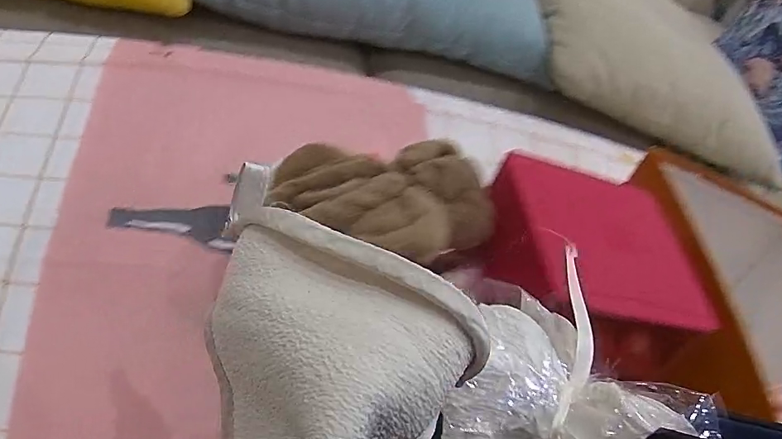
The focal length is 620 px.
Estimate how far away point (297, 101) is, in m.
0.51
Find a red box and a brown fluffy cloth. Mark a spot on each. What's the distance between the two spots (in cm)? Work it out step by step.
Red box: at (648, 302), depth ≈ 29.3 cm
Brown fluffy cloth: at (422, 205), depth ≈ 30.0 cm
Difference across the image ≈ 12.8 cm
Depth difference = 30.0 − 29.3 = 0.7 cm
Total distance = √(difference across the image² + depth difference²) = √(12.8² + 0.7²) = 12.8 cm
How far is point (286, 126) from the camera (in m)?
0.48
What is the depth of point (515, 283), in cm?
30.9
